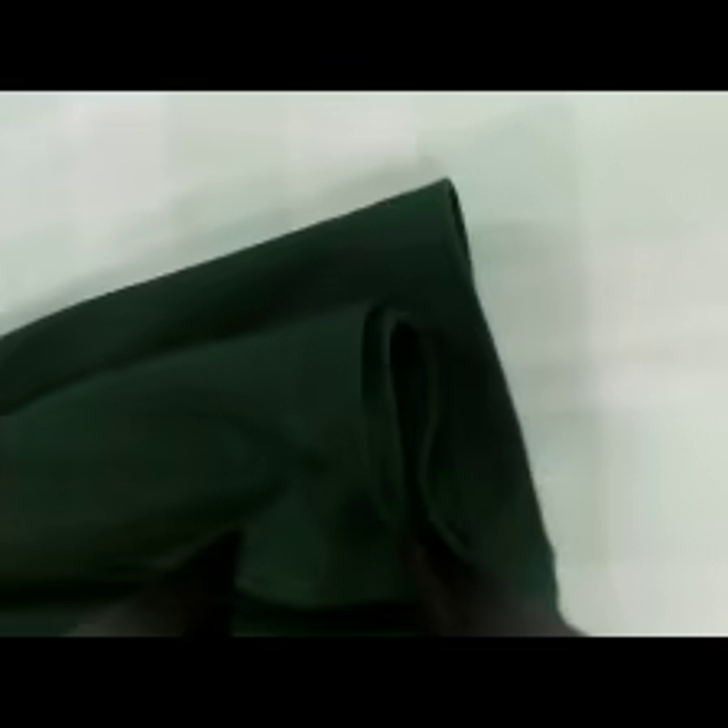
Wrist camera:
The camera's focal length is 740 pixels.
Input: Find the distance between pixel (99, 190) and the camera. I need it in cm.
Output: 24.8
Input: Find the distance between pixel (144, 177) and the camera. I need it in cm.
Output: 24.0
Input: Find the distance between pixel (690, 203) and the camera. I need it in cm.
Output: 18.0
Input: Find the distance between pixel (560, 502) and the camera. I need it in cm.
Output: 19.3
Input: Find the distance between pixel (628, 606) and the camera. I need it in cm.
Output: 18.7
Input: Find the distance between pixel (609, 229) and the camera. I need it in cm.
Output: 18.6
